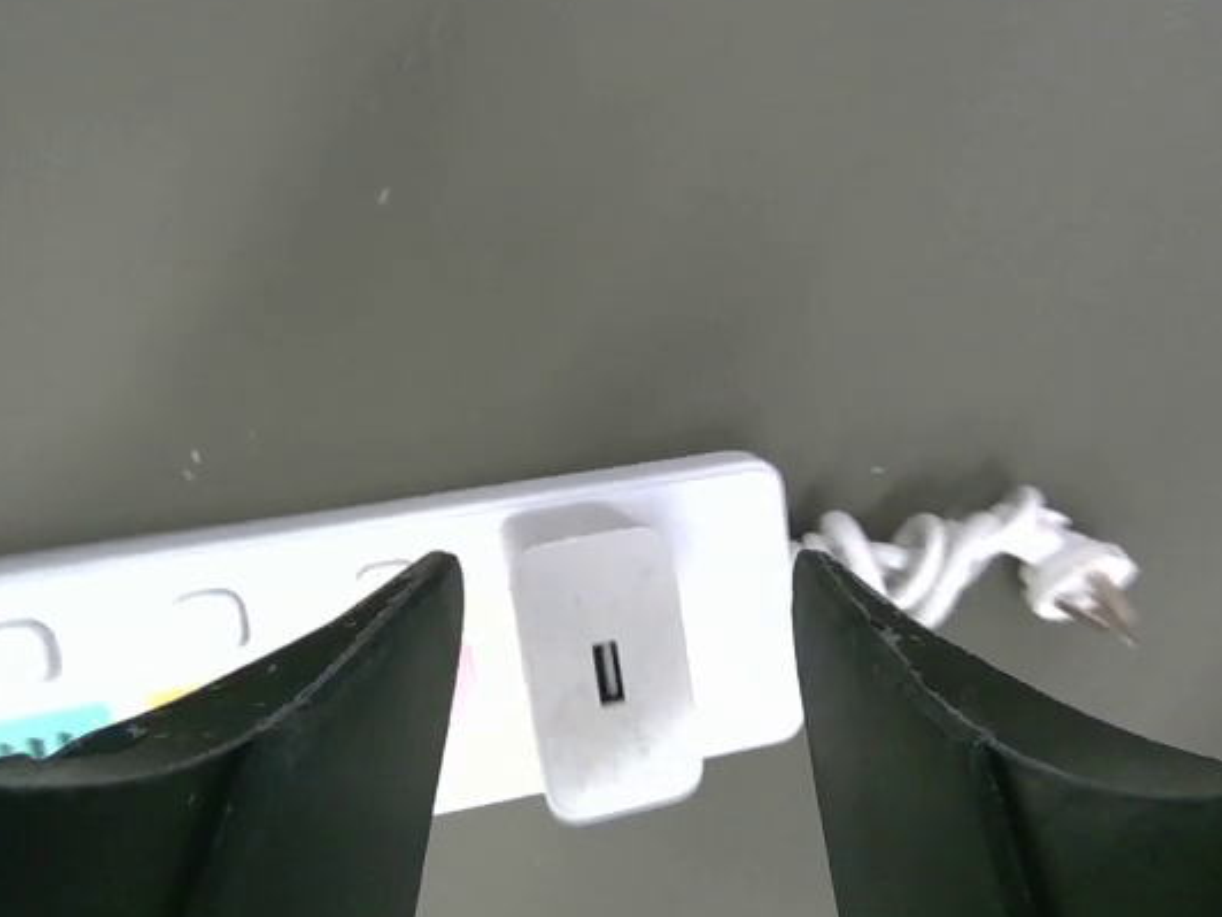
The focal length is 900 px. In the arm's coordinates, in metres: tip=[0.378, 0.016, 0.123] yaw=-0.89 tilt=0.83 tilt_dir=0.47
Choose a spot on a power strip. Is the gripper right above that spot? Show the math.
Power strip: at (40, 649)
Spot straight below the gripper: (604, 552)
Error right in the picture ≈ -0.118 m
Error up in the picture ≈ -0.029 m
Picture right, in the arm's axes = (cos(yaw), sin(yaw)) = (cos(-0.89), sin(-0.89)) = (0.629, -0.777)
Picture up, in the arm's axes = (-sin(yaw), cos(yaw)) = (0.777, 0.629)
Move = error right × picture right + error up × picture up = -0.118 × (0.629, -0.777) + (-0.029) × (0.777, 0.629) = (-0.097, 0.073) m
New position = tip + move = (0.378, 0.016) + (-0.097, 0.073) = (0.281, 0.089) m
Distance to move = √((-0.097)² + 0.073²) = 0.121 m
Lined up (within 0.02 m)? 0.121 ≥ 0.02, so no
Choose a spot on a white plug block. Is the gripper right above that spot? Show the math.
White plug block: at (596, 594)
Spot straight below the gripper: (604, 552)
Error right in the picture ≈ -0.001 m
Error up in the picture ≈ -0.008 m
Picture right, in the arm's axes = (cos(yaw), sin(yaw)) = (cos(-0.89), sin(-0.89)) = (0.629, -0.777)
Picture up, in the arm's axes = (-sin(yaw), cos(yaw)) = (0.777, 0.629)
Move = error right × picture right + error up × picture up = -0.001 × (0.629, -0.777) + (-0.008) × (0.777, 0.629) = (-0.007, -0.004) m
New position = tip + move = (0.378, 0.016) + (-0.007, -0.004) = (0.371, 0.012) m
Distance to move = √((-0.007)² + (-0.004)²) = 0.008 m
Lined up (within 0.02 m)? 0.008 < 0.02, so yes
